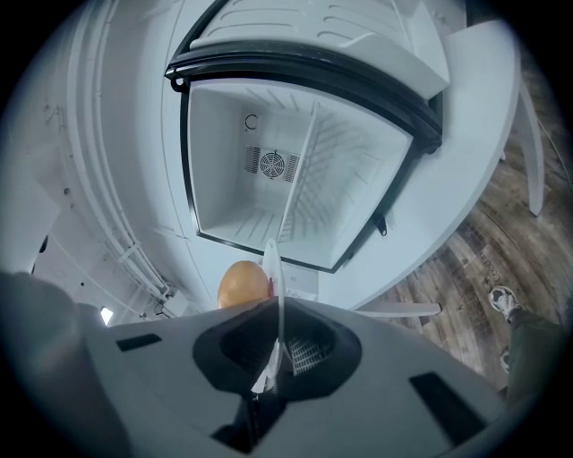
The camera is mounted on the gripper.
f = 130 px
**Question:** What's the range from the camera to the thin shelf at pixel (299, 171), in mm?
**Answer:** 273 mm

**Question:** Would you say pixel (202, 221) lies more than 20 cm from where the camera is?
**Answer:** yes

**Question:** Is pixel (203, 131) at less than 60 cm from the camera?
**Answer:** yes

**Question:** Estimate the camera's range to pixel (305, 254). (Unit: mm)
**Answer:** 397 mm

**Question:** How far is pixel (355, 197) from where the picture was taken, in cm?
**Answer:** 33.1 cm

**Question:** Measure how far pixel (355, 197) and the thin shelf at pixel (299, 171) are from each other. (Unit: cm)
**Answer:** 17.4 cm

